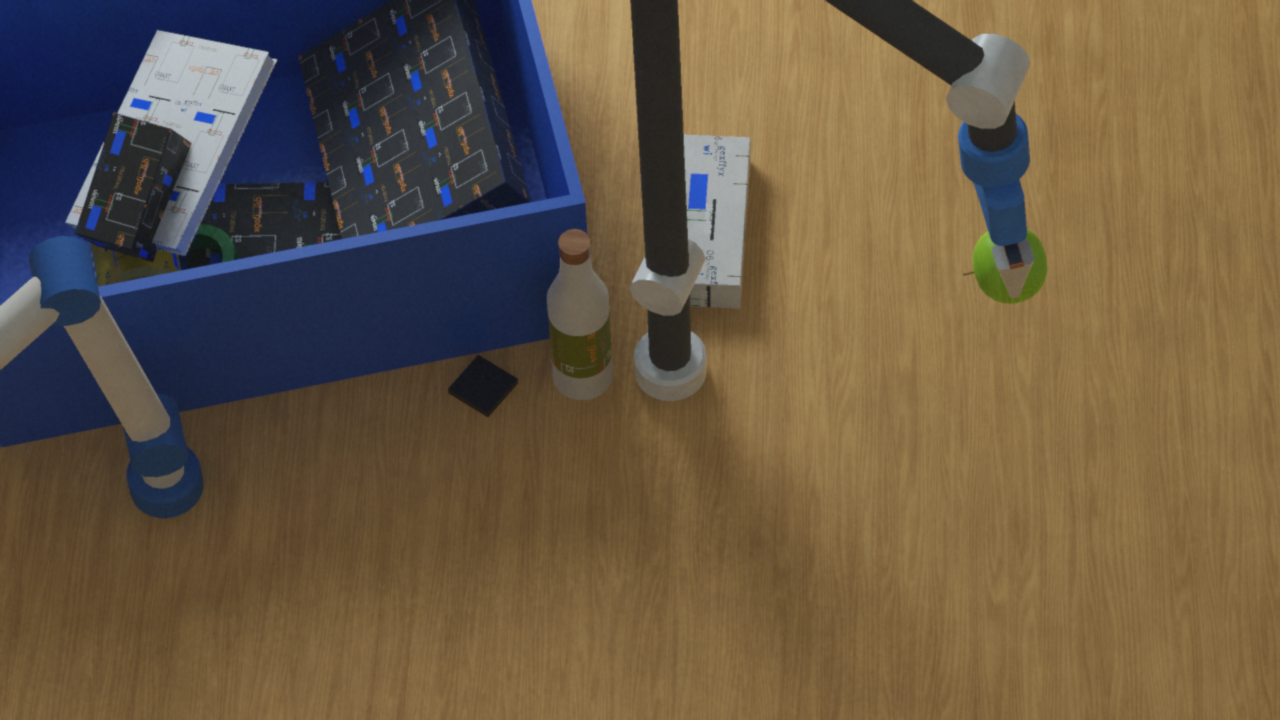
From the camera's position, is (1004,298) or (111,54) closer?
(1004,298)

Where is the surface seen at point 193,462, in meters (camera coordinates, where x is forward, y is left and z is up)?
(3.731, 0.435, -0.100)

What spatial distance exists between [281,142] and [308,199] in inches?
3.45

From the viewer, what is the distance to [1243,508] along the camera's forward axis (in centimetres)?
371.6

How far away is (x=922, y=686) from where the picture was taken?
3617 mm

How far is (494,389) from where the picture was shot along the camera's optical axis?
149.63 inches

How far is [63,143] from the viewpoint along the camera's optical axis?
3987 millimetres

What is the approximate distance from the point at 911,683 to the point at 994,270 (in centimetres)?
44.3

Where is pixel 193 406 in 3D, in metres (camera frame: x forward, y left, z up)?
(3.802, 0.444, -0.046)

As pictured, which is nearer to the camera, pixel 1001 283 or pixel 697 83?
pixel 1001 283

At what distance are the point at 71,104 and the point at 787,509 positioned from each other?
0.884m

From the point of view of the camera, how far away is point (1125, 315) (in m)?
3.843

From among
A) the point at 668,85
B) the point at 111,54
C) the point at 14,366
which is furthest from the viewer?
the point at 111,54

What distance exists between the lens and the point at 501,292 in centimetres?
375.7

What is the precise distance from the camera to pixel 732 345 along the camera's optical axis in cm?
383.4

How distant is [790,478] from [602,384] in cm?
21.1

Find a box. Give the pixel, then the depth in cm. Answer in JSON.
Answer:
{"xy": [412, 118], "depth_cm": 386.5}

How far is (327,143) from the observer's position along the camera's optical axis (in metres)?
3.912
